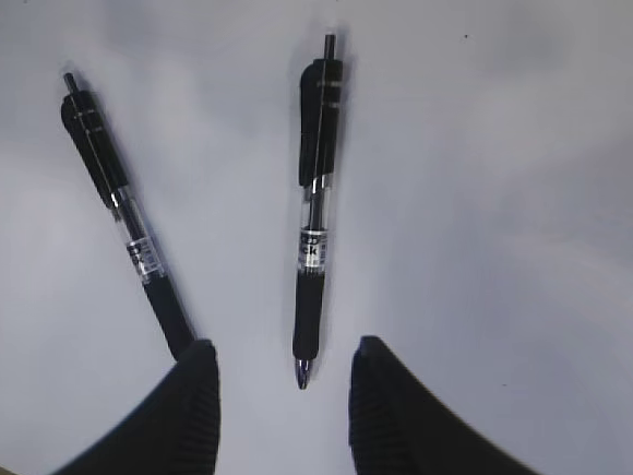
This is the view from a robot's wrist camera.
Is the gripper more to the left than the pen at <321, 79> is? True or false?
True.

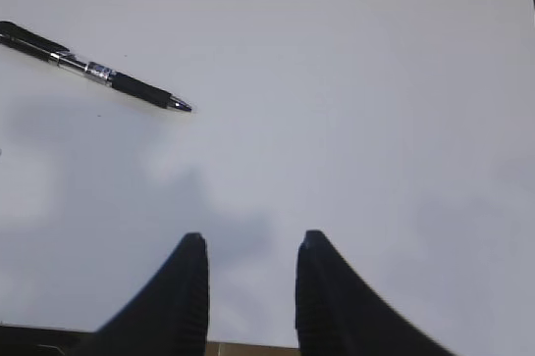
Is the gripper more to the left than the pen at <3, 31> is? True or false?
False.

